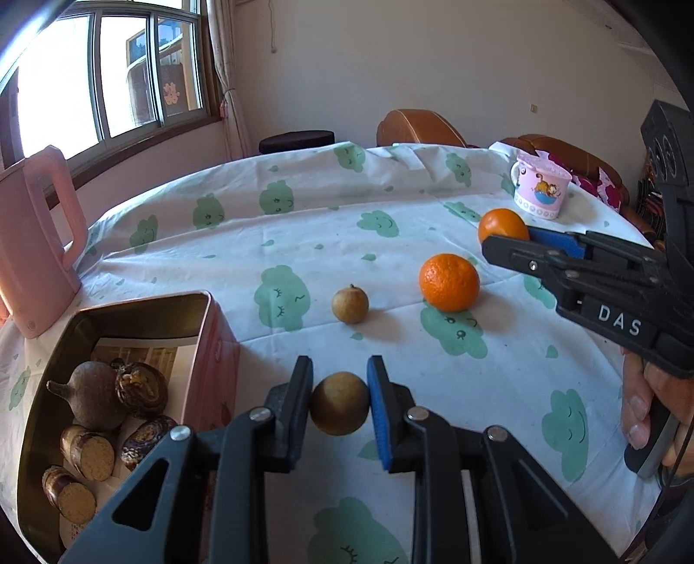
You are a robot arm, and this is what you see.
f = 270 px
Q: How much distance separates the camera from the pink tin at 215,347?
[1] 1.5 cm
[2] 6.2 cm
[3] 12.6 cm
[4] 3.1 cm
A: [3]
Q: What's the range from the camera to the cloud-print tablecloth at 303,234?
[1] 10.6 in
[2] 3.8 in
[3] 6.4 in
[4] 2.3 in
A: [1]
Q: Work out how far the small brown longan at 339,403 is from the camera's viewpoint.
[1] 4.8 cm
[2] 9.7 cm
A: [2]
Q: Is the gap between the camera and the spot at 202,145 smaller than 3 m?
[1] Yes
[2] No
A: [1]
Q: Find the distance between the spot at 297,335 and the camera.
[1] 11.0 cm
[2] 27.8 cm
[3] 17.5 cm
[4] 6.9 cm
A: [3]
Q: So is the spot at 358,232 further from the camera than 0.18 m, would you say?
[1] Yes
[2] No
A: [1]
